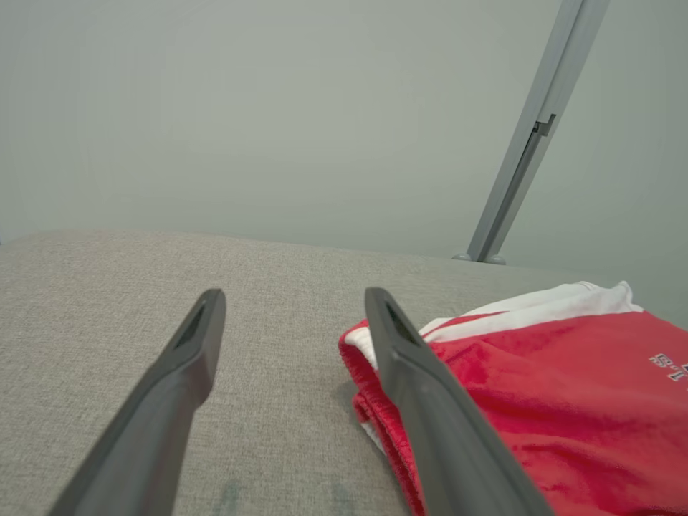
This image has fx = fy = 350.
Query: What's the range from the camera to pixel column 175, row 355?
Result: 72 mm
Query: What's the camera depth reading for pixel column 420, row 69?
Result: 559 mm
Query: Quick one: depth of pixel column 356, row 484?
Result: 156 mm
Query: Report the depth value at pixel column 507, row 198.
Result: 690 mm
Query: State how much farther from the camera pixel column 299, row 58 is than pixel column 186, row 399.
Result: 467 mm
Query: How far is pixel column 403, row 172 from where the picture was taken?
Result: 634 mm
